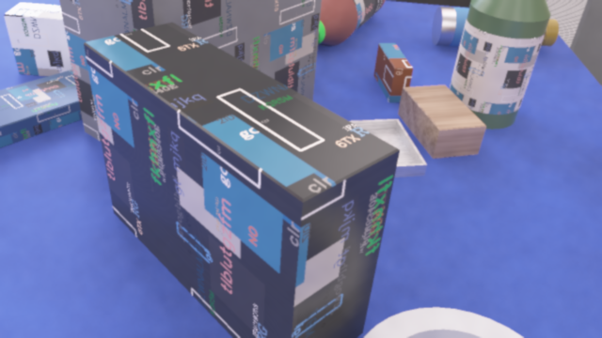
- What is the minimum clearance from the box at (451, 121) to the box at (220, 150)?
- about 16.9 cm
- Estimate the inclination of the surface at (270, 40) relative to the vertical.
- about 0°
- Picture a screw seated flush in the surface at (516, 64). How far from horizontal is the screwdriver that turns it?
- about 0°
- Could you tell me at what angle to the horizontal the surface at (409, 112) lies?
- about 90°
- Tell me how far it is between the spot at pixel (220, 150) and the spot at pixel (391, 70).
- about 30.6 cm
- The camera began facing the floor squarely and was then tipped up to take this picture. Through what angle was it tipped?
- about 55°
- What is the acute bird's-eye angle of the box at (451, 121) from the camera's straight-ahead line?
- about 17°
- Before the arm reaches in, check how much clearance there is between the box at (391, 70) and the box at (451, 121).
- about 1.9 cm
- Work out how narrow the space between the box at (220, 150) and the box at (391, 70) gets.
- about 21.3 cm
